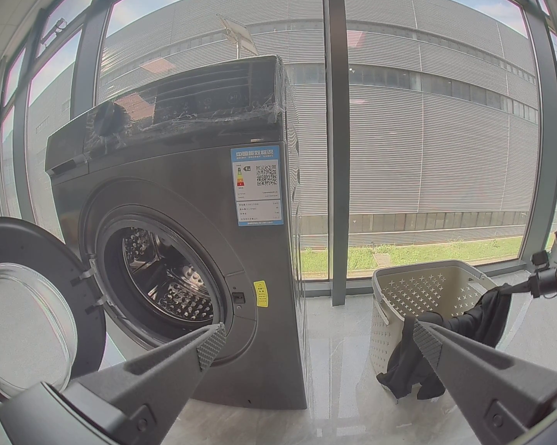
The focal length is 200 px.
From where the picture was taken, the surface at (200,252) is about 34 centimetres away.
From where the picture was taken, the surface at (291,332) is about 36 centimetres away.
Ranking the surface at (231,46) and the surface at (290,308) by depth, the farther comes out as the surface at (231,46).
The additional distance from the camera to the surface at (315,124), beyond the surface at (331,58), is 18 centimetres.
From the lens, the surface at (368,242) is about 95 centimetres away.
